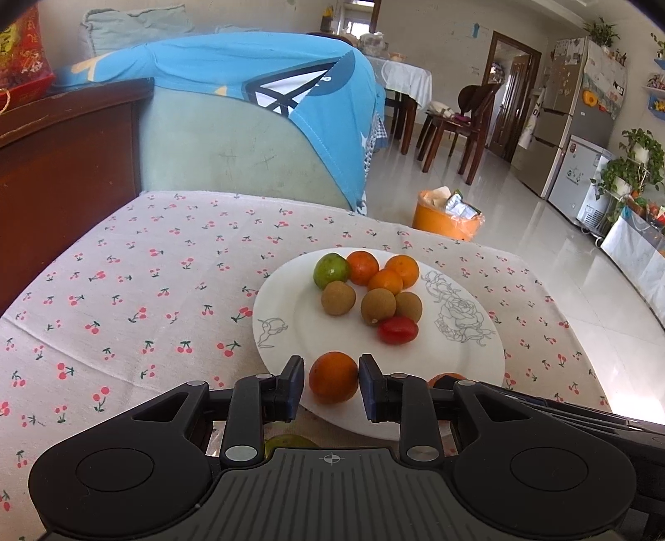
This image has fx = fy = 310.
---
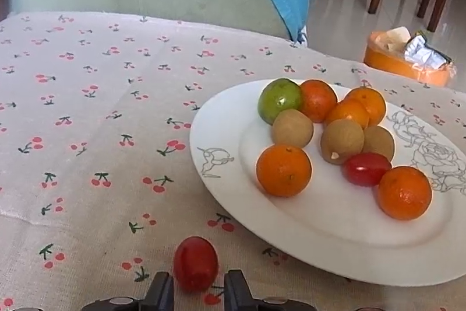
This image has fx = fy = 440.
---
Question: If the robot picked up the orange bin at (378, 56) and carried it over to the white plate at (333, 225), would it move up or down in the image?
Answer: down

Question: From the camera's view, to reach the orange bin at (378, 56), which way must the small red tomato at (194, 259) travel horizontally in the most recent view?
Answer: right

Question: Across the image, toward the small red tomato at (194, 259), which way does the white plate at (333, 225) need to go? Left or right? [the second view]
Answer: left

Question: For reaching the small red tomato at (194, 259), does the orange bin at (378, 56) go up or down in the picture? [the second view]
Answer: down

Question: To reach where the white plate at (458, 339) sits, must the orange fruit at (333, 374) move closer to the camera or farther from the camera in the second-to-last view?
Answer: farther

